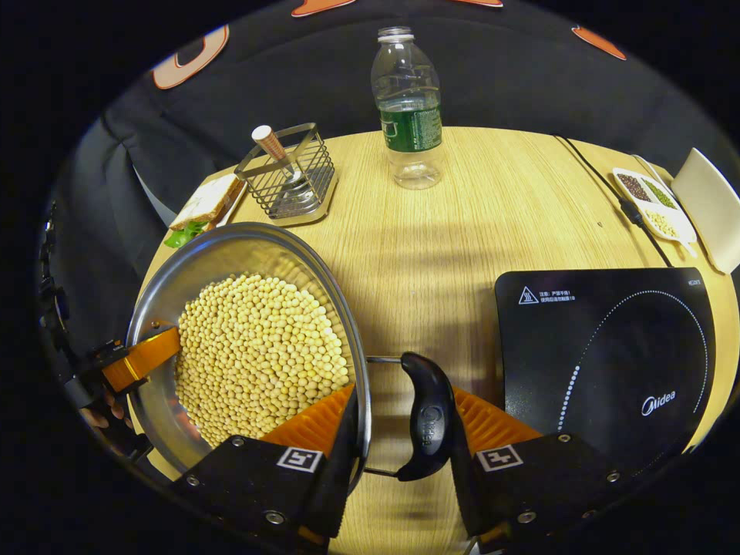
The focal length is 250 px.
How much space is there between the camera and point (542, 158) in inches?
10.96

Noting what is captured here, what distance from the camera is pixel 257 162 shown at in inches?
18.52

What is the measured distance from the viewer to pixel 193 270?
20.4 cm

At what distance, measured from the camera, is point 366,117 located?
1.361ft

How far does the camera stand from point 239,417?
0.158 meters

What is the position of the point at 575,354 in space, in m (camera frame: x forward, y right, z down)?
(0.112, 0.131, 0.057)

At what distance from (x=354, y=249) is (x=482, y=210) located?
0.151 metres

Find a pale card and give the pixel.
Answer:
(716, 208)

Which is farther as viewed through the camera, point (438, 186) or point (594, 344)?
point (438, 186)

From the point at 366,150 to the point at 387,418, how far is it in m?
0.424

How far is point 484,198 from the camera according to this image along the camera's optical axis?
25.8 centimetres

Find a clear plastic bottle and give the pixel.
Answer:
(408, 109)

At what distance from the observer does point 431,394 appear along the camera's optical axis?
0.104 meters

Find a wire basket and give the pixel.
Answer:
[288, 180]

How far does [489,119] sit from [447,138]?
0.153 m

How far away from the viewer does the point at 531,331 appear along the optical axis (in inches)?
5.16

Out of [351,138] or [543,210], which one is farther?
[351,138]

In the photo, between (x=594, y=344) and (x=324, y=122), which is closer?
(x=594, y=344)

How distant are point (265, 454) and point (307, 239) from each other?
0.259 meters

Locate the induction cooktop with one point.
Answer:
(604, 362)

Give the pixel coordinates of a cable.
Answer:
[632, 212]

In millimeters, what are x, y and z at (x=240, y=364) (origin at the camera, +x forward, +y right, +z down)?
(182, -115, 84)
